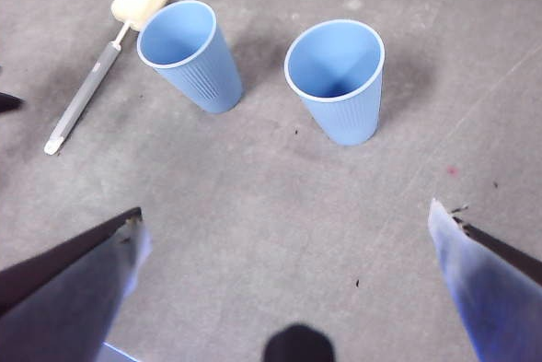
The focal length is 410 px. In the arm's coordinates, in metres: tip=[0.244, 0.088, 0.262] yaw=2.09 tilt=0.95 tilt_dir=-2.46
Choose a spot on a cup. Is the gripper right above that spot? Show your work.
Cup: pixel (181, 43)
Spot straight below the gripper: (355, 330)
Gap right in the image ≈ -0.162 m
Gap up in the image ≈ 0.278 m
Image right, in the arm's axes = (cos(yaw), sin(yaw)) = (cos(2.09), sin(2.09)) = (-0.496, 0.868)
Image up, in the arm's axes = (-sin(yaw), cos(yaw)) = (-0.868, -0.496)
Move = gap right · image right + gap up · image up = -0.162 · (-0.496, 0.868) + 0.278 · (-0.868, -0.496) = (-0.161, -0.279) m
Target = tip + move = (0.244, 0.088) + (-0.161, -0.279) = (0.083, -0.191) m
Distance to move = √((-0.161)² + (-0.279)²) = 0.322 m
Lined up (within 0.02 m)? 0.322 ≥ 0.02, so no
